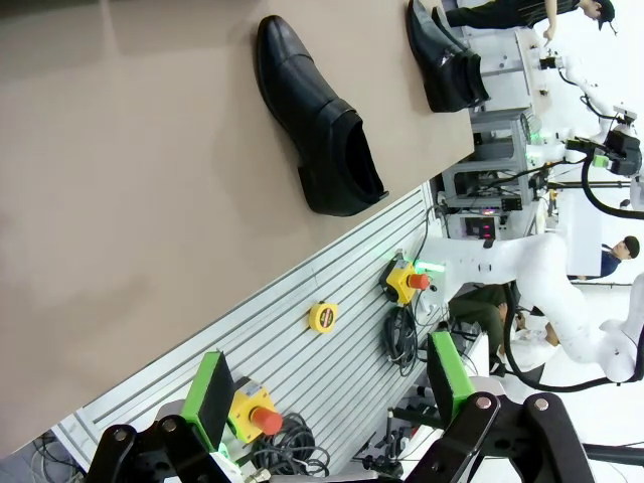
### Need to know how much deeper point x=427, y=126 is than point x=79, y=325. Give it in m. Number only.
0.467

### Which is nearer to us in this shot, point x=131, y=186 or point x=254, y=459?
point x=131, y=186

### Point x=143, y=53 to point x=427, y=126, how far? Give it in m. Number only.
0.602

### Camera distance of point x=251, y=455? Give it in m. Number only.
0.555

### Calculate the distance from point x=318, y=304 to point x=251, y=455. Give it in m. Number only.
0.311

### Is point x=318, y=304 farther from the camera than point x=143, y=53?
Yep.

